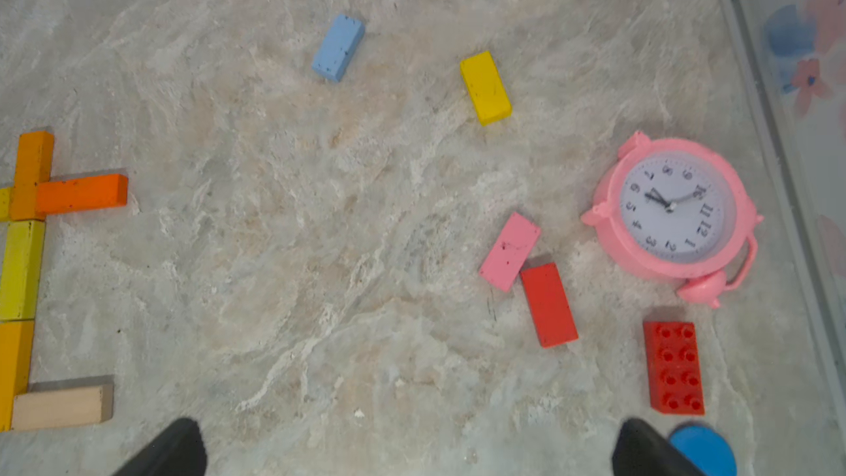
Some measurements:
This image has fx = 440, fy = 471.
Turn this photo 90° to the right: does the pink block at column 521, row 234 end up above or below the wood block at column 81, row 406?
below

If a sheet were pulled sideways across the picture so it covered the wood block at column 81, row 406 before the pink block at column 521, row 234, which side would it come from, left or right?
left

